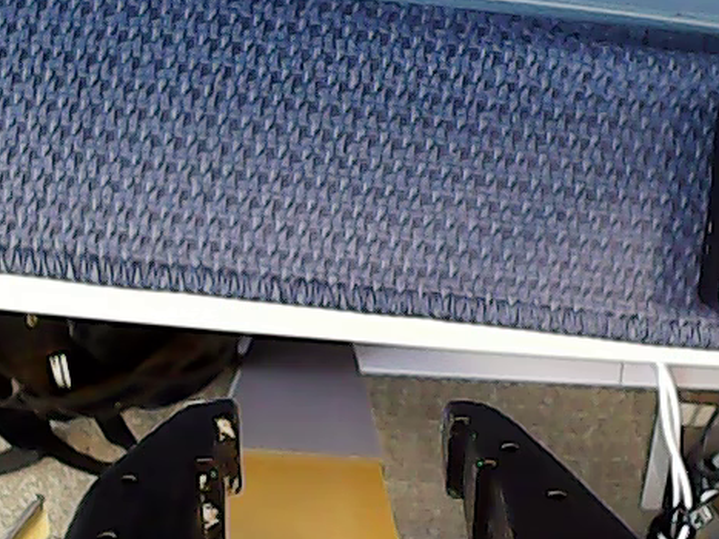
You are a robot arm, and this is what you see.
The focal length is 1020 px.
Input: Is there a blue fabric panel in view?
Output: yes
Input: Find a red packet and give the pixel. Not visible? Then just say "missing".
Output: missing
